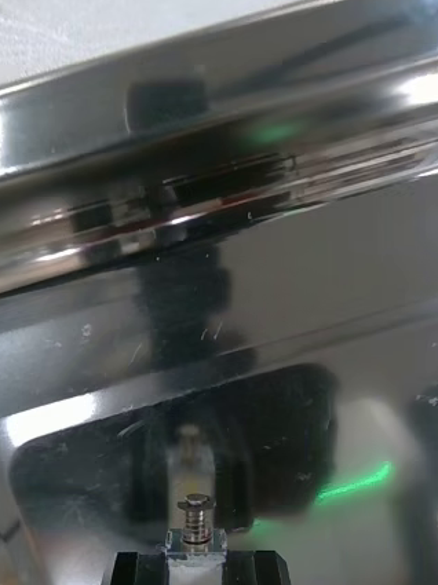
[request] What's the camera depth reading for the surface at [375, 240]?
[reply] 10.9 cm
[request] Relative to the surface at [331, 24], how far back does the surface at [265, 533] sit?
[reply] 4.5 cm
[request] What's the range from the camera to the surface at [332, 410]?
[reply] 11.4 cm
